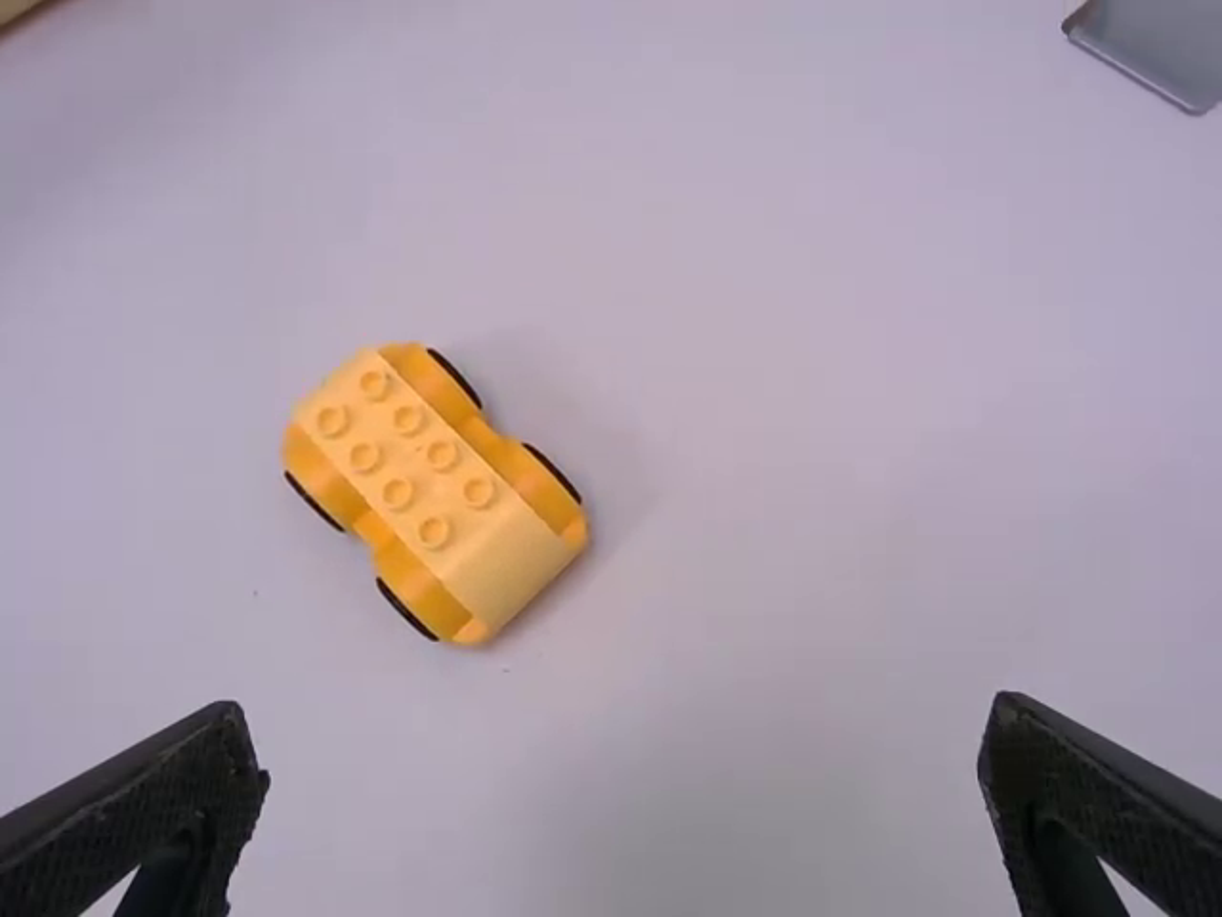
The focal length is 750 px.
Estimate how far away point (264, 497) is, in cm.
25.3
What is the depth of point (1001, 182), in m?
0.273
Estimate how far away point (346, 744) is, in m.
0.223
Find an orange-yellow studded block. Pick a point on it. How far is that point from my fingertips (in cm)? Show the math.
Where the fingertips would meet: pixel (618, 742), depth ≈ 9.5 cm
Orange-yellow studded block: pixel (468, 520), depth ≈ 20.3 cm
Forward = object depth − fingertip depth = 20.3 − 9.5 = 10.8 cm
Right of the fingertips ≈ -4.0 cm
Down from the fingertips ≈ -2.0 cm
Distance = √(forward² + right² + down²) = √(10.8² + (-4.0)² + (-2.0)²) = 11.7 cm
